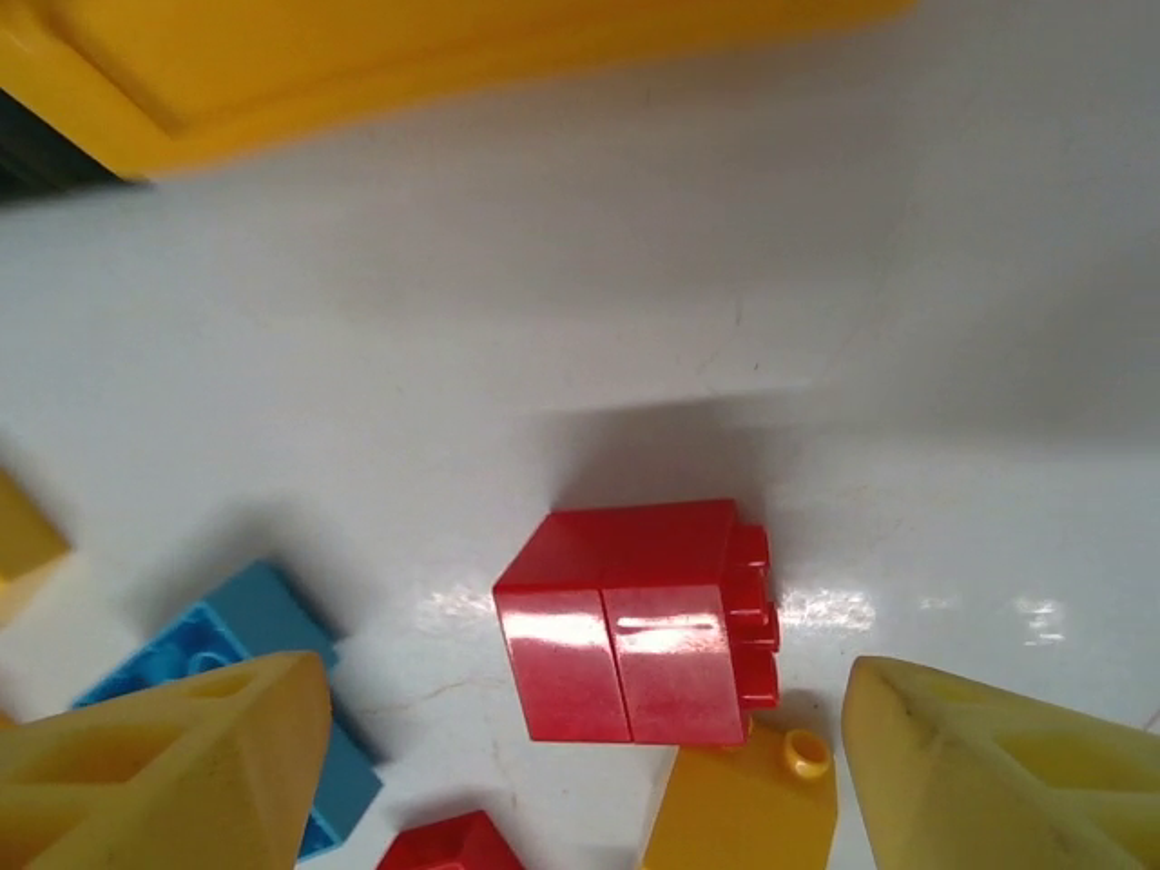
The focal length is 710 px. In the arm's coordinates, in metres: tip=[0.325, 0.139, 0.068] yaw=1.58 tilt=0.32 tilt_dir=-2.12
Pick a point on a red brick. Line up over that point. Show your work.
Red brick: pixel (635, 617)
Spot straight below the gripper: (622, 609)
Offset right in the image ≈ 0.003 m
Offset up in the image ≈ -0.001 m
Image right, in the arm's axes = (cos(yaw), sin(yaw)) = (cos(1.58), sin(1.58)) = (-0.009, 1.000)
Image up, in the arm's axes = (-sin(yaw), cos(yaw)) = (-1.000, -0.009)
Move = offset right * image right + offset up * image up = 0.003 * (-0.009, 1.000) + (-0.001) * (-1.000, -0.009) = (0.001, 0.003) m
Goal = tip + move = (0.325, 0.139) + (0.001, 0.003) = (0.326, 0.142) m
Distance to move = sqrt(0.001^2 + 0.003^2) = 0.003 m
Lined up to begin with (within 0.02 m)? 0.003 < 0.02, so yes
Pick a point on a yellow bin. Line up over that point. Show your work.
Yellow bin: pixel (454, 55)
Spot straight below the gripper: (622, 609)
Offset right in the image ≈ -0.023 m
Offset up in the image ≈ 0.080 m
Image right, in the arm's axes = (cos(yaw), sin(yaw)) = (cos(1.58), sin(1.58)) = (-0.009, 1.000)
Image up, in the arm's axes = (-sin(yaw), cos(yaw)) = (-1.000, -0.009)
Move = offset right * image right + offset up * image up = -0.023 * (-0.009, 1.000) + 0.080 * (-1.000, -0.009) = (-0.080, -0.024) m
Goal = tip + move = (0.325, 0.139) + (-0.080, -0.024) = (0.245, 0.115) m
Distance to move = sqrt((-0.080)^2 + (-0.024)^2) = 0.084 m
Lined up to begin with (within 0.02 m)? 0.084 >= 0.02, so no
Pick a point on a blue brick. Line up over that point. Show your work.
Blue brick: pixel (272, 613)
Spot straight below the gripper: (622, 609)
Offset right in the image ≈ -0.086 m
Offset up in the image ≈ -0.027 m
Image right, in the arm's axes = (cos(yaw), sin(yaw)) = (cos(1.58), sin(1.58)) = (-0.009, 1.000)
Image up, in the arm's axes = (-sin(yaw), cos(yaw)) = (-1.000, -0.009)
Move = offset right * image right + offset up * image up = -0.086 * (-0.009, 1.000) + (-0.027) * (-1.000, -0.009) = (0.028, -0.086) m
Goal = tip + move = (0.325, 0.139) + (0.028, -0.086) = (0.353, 0.053) m
Distance to move = sqrt(0.028^2 + (-0.086)^2) = 0.090 m
Lined up to begin with (within 0.02 m)? 0.090 >= 0.02, so no
